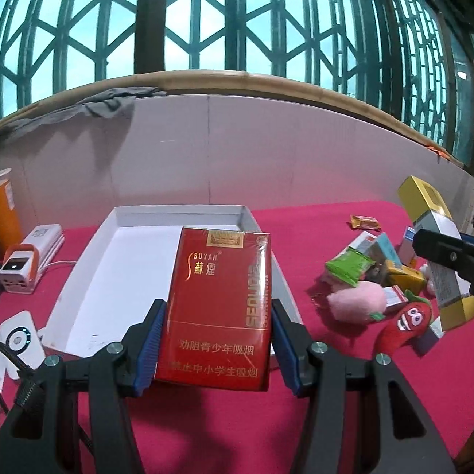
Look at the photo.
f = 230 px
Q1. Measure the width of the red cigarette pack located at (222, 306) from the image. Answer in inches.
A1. About 2.0 inches across.

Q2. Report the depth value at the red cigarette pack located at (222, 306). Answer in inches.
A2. Around 4.1 inches.

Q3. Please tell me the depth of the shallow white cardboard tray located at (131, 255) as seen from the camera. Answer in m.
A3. About 0.339 meters from the camera.

